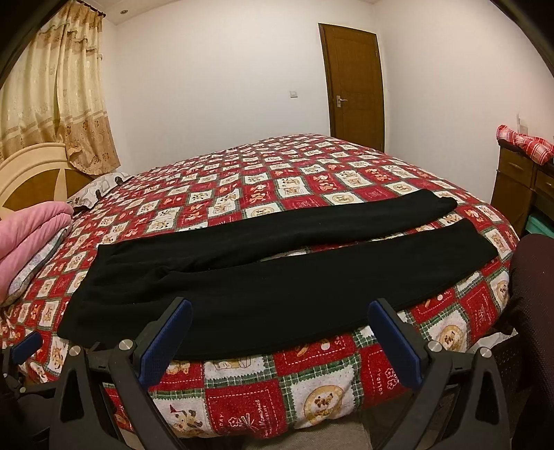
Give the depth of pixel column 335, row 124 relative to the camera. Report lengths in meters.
Approximately 2.310 m.
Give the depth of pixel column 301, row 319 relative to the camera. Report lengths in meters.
Approximately 0.244 m.
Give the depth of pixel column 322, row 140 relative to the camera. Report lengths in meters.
Approximately 1.092 m.
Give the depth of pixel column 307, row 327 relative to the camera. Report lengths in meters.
Approximately 0.235 m.
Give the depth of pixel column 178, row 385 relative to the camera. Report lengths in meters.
Approximately 0.184 m.
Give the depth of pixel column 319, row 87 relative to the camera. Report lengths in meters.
Approximately 2.075 m.
